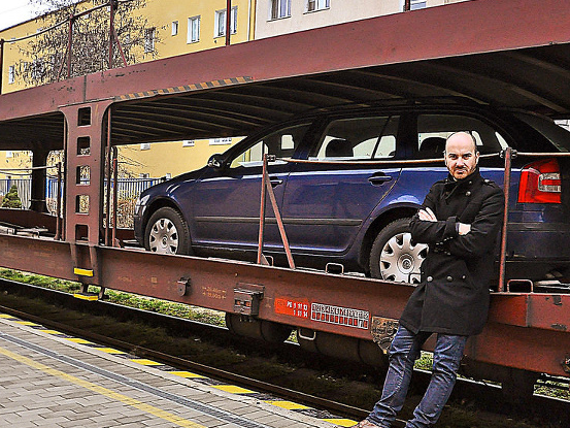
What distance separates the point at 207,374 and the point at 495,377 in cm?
281

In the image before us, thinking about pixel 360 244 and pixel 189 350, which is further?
pixel 189 350

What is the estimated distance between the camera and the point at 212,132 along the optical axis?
10.4 m

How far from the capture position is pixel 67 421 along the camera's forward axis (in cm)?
506

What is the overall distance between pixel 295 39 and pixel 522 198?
203cm

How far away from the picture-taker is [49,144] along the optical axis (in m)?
13.6

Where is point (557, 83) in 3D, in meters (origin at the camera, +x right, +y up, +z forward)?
(2.14, 1.03, 5.97)

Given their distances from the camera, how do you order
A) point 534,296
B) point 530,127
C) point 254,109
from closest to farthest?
1. point 534,296
2. point 530,127
3. point 254,109

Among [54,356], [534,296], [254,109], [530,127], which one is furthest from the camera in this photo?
[254,109]

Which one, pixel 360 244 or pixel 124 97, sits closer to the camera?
pixel 360 244

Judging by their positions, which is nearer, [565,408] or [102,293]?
[565,408]

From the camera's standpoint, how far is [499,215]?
4.45 metres

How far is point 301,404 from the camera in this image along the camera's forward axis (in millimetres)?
6050

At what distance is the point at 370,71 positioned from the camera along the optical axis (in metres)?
5.72

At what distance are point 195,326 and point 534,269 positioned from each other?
5.21 meters

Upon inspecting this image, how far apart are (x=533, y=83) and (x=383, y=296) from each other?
2.25m

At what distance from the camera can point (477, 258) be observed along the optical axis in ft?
14.6

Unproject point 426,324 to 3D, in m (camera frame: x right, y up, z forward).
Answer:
(0.87, -0.68, 4.54)

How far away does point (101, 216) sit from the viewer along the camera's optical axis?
7.69 meters

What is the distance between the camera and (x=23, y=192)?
25.0 m

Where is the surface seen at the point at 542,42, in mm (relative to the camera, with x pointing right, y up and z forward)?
(1455, 968, 4283)

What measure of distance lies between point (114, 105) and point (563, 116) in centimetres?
451

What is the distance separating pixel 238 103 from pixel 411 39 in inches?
131
